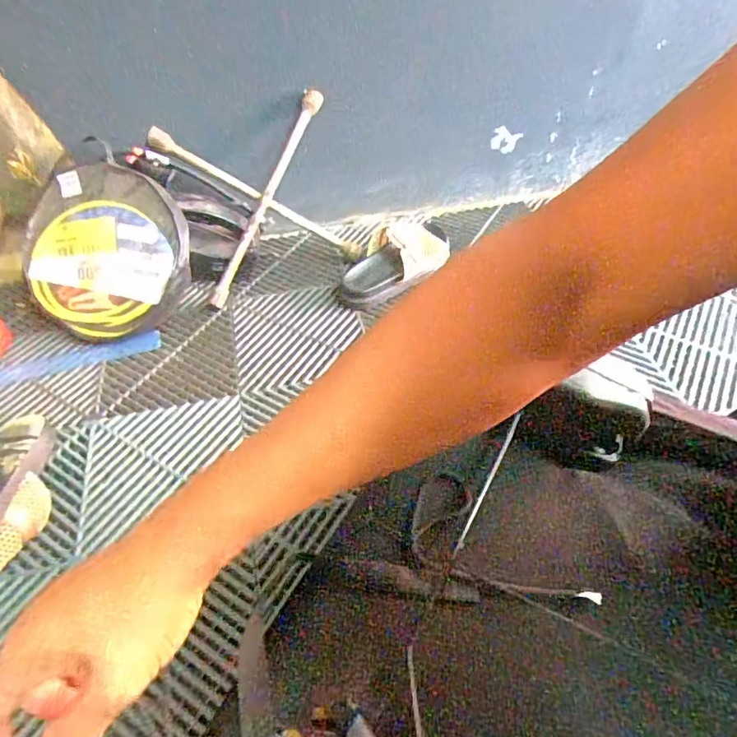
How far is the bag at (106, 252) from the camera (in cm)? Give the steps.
Opposite edges: (106, 162), (106, 341)
True size across the view: about 28.0 cm
Size in pixels = 341 - 162 = 179 px
Focal length: about 510 px
Distance = focal length * true size / size in pixels = 510 * 28.0 / 179 = 79.8 cm
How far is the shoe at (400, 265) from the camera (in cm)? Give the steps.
Opposite edges: (338, 299), (440, 228)
True size across the view: about 21.3 cm
Size in pixels = sqrt((440 - 338)^2 + (299 - 228)^2) = 124 px
Distance = focal length * true size / size in pixels = 510 * 21.3 / 124 = 87.6 cm
